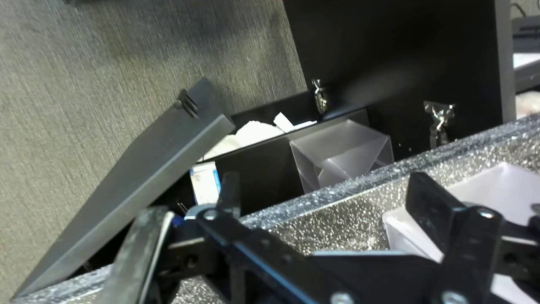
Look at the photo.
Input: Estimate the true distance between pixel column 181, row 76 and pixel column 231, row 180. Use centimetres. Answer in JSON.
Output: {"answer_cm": 102.1}
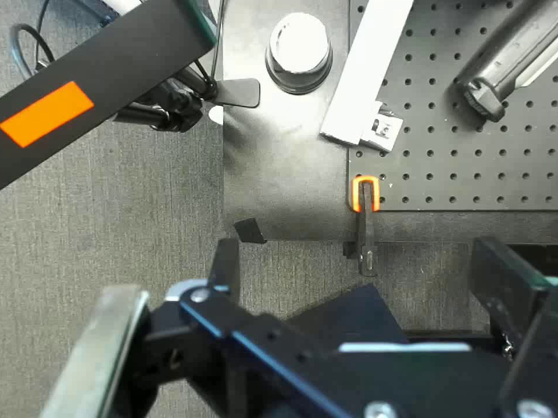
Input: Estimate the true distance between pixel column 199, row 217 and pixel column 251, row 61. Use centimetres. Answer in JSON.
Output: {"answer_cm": 89.2}
